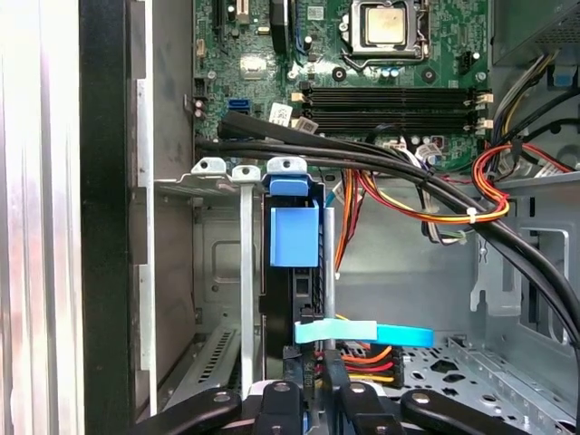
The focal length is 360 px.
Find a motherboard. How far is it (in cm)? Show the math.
Location: (355, 65)
Opposite edges: (194, 85), (487, 85)
Span in the image = 487 - 194 = 293 px
Physical span: about 24.3 cm
Distance = focal length * physical span / span in the image = 360 * 24.3 / 293 = 29.9 cm
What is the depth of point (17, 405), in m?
0.319
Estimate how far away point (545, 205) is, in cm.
23.5
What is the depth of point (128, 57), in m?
0.142
